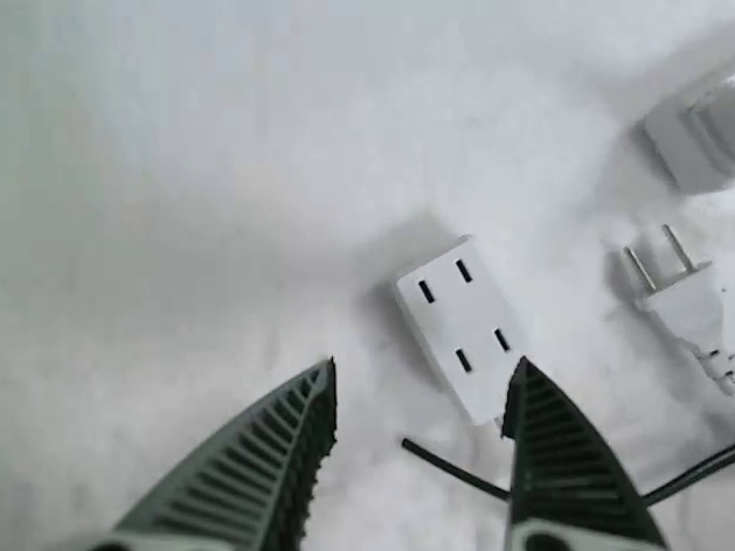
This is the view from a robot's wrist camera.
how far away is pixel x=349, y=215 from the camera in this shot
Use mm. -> The camera is 165 millimetres from pixel x=349, y=215.
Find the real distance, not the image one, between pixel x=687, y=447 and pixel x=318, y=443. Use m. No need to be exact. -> Just about 0.13 metres.
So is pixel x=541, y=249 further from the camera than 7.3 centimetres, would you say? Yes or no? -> Yes.
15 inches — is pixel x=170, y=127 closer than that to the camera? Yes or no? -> Yes.
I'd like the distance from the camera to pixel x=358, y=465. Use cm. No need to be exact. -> Approximately 18 centimetres.
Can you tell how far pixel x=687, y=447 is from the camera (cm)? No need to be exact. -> About 18 centimetres.
